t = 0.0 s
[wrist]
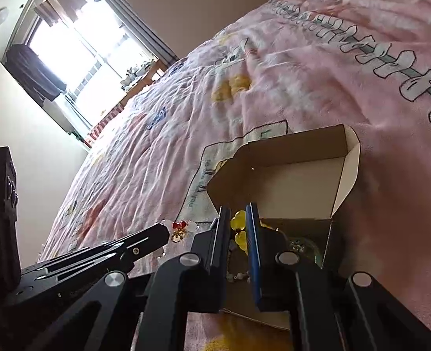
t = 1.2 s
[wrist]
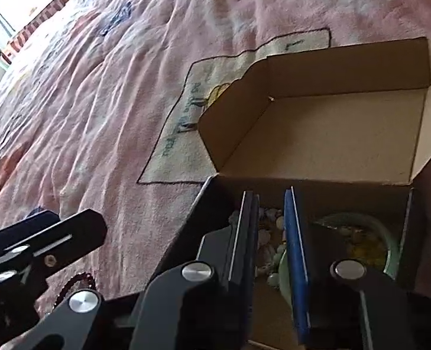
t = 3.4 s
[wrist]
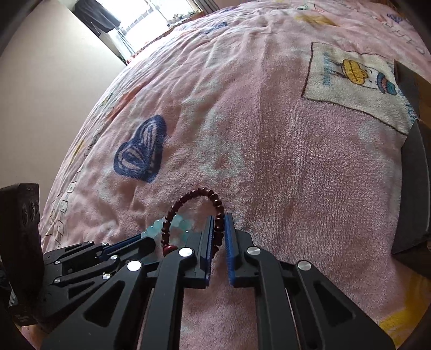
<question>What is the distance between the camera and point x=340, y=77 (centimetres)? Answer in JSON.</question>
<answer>{"estimate_cm": 12.5}</answer>
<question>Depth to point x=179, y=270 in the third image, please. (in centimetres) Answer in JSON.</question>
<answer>{"estimate_cm": 6.3}</answer>
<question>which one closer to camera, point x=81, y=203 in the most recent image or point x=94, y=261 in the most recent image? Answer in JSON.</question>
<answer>{"estimate": "point x=94, y=261 in the most recent image"}</answer>
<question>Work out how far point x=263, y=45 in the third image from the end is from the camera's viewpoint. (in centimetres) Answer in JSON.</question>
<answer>{"estimate_cm": 64.2}</answer>
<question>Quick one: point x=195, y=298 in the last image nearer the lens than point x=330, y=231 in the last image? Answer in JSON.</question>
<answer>{"estimate": false}</answer>
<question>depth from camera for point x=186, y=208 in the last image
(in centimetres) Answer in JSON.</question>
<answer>{"estimate_cm": 15.0}</answer>
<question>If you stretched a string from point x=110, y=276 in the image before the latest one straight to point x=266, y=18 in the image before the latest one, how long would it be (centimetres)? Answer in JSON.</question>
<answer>{"estimate_cm": 33.2}</answer>
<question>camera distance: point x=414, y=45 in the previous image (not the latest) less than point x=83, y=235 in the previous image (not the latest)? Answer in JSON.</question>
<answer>{"estimate": false}</answer>
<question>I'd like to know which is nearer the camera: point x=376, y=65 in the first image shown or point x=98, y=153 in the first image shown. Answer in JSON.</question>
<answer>{"estimate": "point x=376, y=65 in the first image shown"}</answer>
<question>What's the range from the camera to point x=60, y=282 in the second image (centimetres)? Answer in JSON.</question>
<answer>{"estimate_cm": 37.4}</answer>
